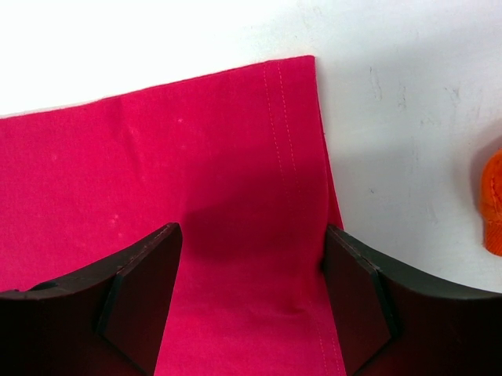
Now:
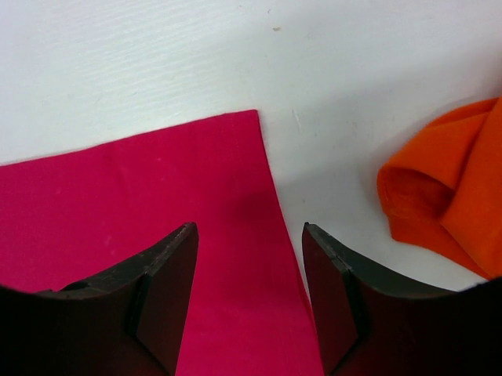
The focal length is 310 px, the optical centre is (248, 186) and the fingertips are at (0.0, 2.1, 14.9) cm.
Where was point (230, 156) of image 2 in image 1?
[273, 120]
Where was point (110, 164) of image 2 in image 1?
[118, 125]
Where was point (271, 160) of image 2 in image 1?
[330, 130]
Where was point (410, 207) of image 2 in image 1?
out of view
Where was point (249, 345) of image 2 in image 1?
[282, 356]
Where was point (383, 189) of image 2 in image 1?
[490, 186]
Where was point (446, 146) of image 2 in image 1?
out of view
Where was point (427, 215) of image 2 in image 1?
out of view
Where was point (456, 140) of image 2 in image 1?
out of view
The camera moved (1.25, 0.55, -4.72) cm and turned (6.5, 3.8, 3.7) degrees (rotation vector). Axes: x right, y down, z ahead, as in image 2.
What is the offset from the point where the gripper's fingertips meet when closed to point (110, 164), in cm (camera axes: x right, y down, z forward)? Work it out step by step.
Same point in image 1: (118, 125)
Lens distortion: small
With the camera's turn undone = (118, 125) rotated by (-6.5, -3.8, -3.7) degrees = (93, 169)
Disparity in x = 93 - 110 = -17 px
Pixels from centre = 93 - 248 = -155 px
Depth = (focal length * move right - pixels from centre * move ahead) / disparity = (310 * 1.25 - (-155) * (-4.72)) / (-17) = (387.5 - 731.6) / (-17) = -344.1 / (-17) = 20.2 cm
Right of the camera = (x - centre x) * depth / focal length = (110 - 248) * 20.2 / 310 = -9.0 cm
Down from the camera = (y - centre y) * depth / focal length = (164 - 186) * 20.2 / 310 = -1.4 cm
From the fingertips = (right, down, depth) - fingertips = (-9.0, -1.4, 20.2) - (0.0, 2.1, 14.9) = (-9.0, -3.5, 5.3) cm
Between the fingers? no
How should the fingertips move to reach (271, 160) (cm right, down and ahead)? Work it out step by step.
Same point in image 1: (330, 130)
Lens distortion: small
With the camera's turn undone = (330, 130) rotated by (-6.5, -3.8, -3.7) degrees = (305, 162)
Disparity in x = 305 - 271 = 34 px
Pixels from centre = 305 - 248 = 57 px
Depth = (focal length * move right - pixels from centre * move ahead) / disparity = (310 * 1.25 - 57 * (-4.72)) / 34 = (387.5 - (-269.04)) / 34 = 656.54 / 34 = 19.3 cm
Right of the camera = (x - centre x) * depth / focal length = (271 - 248) * 19.3 / 310 = 1.4 cm
Down from the camera = (y - centre y) * depth / focal length = (160 - 186) * 19.3 / 310 = -1.6 cm
From the fingertips = (right, down, depth) - fingertips = (1.4, -1.6, 19.3) - (0.0, 2.1, 14.9) = (1.4, -3.7, 4.4) cm
Between the fingers? no
